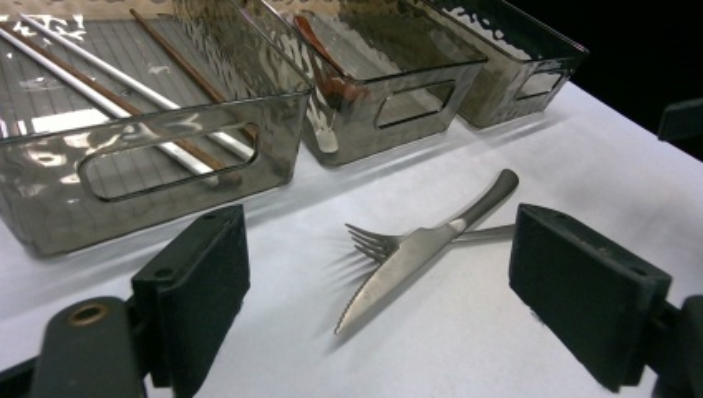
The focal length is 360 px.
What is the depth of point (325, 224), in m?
0.24
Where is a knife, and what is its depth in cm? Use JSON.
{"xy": [420, 246], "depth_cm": 23.3}
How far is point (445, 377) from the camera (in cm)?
19.1
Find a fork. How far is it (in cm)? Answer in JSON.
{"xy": [377, 244], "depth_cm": 23.6}
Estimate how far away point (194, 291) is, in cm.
6.9
